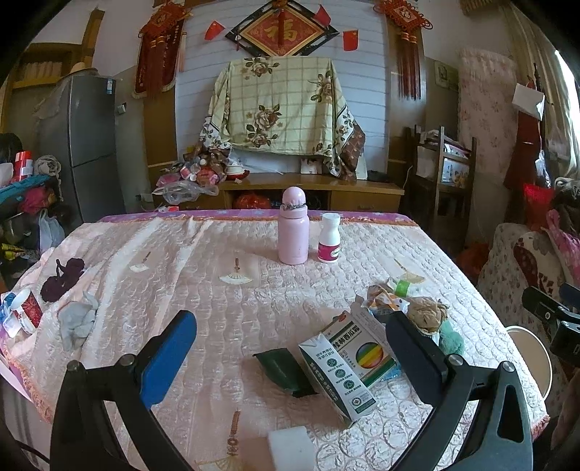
<question>What's the actual width across the pink bottle at pixel (293,226)? Answer in a sentence.</question>
<answer>The span of the pink bottle at pixel (293,226) from edge to edge is 6.5 cm.</answer>
<question>How far from the camera would you say the opened medicine box at pixel (369,355) is? Answer in a sentence.</question>
<answer>From the viewpoint of this photo, the opened medicine box at pixel (369,355) is 22.6 cm away.</answer>
<question>Can you measure the dark green packet at pixel (285,371) to the table at pixel (218,239)? Answer in a sentence.</question>
<answer>A string stretched from the dark green packet at pixel (285,371) to the table at pixel (218,239) would measure 43.8 cm.</answer>
<question>farther from camera: the pink bottle at pixel (293,226) or the table at pixel (218,239)? Answer in a sentence.</question>
<answer>In this photo, of the pink bottle at pixel (293,226) and the table at pixel (218,239), the more distant one is the table.</answer>
<question>Straight-line distance, the opened medicine box at pixel (369,355) to the pink bottle at pixel (293,226)? Answer in a sentence.</question>
<answer>In the real scene, the opened medicine box at pixel (369,355) and the pink bottle at pixel (293,226) are separated by 28.8 cm, point to point.</answer>
